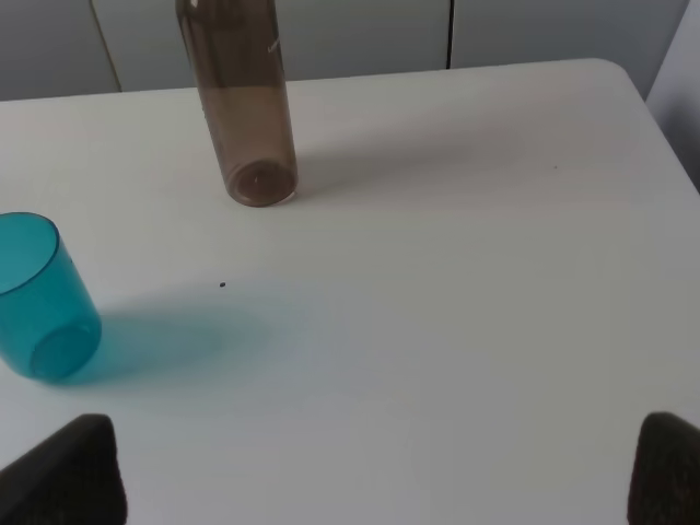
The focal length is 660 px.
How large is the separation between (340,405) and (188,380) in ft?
0.32

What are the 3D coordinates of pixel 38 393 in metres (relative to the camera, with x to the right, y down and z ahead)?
(-0.195, 0.081, 0.419)

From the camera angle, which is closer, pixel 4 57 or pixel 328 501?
pixel 328 501

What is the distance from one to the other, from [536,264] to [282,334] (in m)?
0.19

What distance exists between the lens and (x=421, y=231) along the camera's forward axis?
1.636ft

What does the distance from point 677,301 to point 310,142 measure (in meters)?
0.31

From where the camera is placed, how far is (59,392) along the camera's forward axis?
41.9 centimetres

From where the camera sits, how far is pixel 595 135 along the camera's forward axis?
1.853 ft

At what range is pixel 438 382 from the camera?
412 mm

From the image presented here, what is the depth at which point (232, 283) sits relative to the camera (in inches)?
18.52

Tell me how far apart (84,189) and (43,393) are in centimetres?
18.8

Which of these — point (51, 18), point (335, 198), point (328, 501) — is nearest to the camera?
point (328, 501)

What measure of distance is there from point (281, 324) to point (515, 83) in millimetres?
331

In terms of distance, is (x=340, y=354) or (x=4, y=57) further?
(x=4, y=57)

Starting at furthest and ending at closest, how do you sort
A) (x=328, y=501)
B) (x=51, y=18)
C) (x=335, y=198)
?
(x=51, y=18) > (x=335, y=198) > (x=328, y=501)

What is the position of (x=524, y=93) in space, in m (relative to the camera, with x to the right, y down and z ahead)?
(0.155, -0.154, 0.605)

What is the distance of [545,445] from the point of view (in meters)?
0.38

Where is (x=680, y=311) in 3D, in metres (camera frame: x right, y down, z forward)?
(0.216, 0.031, 0.444)

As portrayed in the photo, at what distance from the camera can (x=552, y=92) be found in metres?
0.60

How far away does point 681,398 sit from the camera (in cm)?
40.1

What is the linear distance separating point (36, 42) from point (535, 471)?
2.326 feet

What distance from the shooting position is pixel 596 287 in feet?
1.50

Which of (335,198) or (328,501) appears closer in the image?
(328,501)
